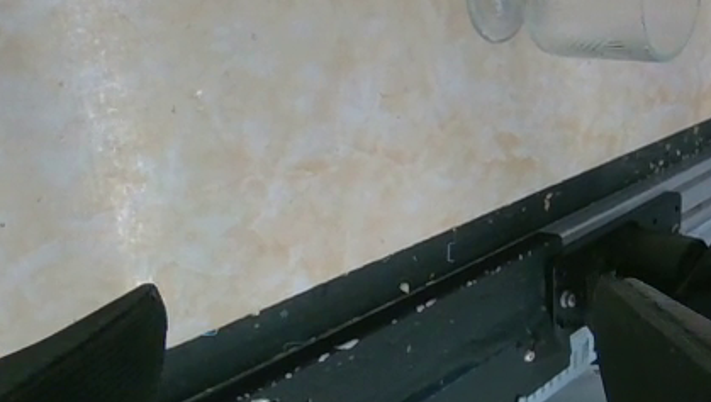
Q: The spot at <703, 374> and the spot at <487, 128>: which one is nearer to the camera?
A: The spot at <703, 374> is the nearer one.
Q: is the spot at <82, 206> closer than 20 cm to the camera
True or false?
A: False.
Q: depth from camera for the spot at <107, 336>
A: 11.7 cm from the camera.
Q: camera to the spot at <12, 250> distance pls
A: I'd estimate 28.9 cm.
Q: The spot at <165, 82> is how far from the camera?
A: It's 31.8 cm away.
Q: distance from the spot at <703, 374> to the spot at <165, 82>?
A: Somewhere around 26.7 cm.
